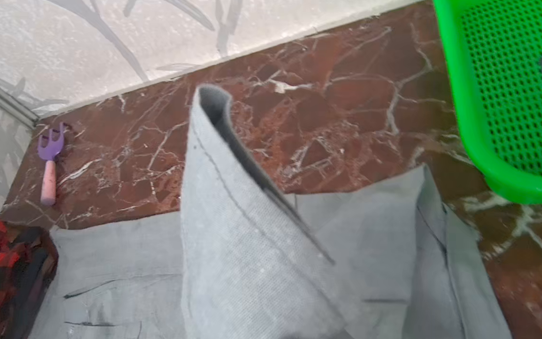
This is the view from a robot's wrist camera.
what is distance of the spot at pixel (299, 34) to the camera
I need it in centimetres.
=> 61.4cm
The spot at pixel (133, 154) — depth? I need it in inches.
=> 24.3in
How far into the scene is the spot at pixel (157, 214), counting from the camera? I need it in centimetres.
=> 52.9cm
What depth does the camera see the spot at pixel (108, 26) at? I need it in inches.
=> 25.4in
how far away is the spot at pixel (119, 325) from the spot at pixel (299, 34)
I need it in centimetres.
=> 54.5cm
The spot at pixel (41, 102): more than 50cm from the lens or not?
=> yes
